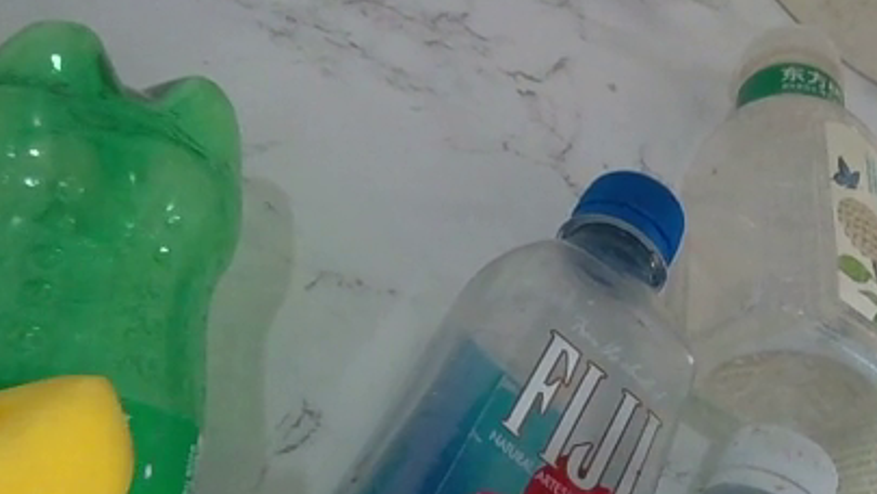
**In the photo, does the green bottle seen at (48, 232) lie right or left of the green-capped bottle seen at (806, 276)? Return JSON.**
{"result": "left"}

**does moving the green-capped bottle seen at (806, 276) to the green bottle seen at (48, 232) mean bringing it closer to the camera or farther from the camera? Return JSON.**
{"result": "closer"}

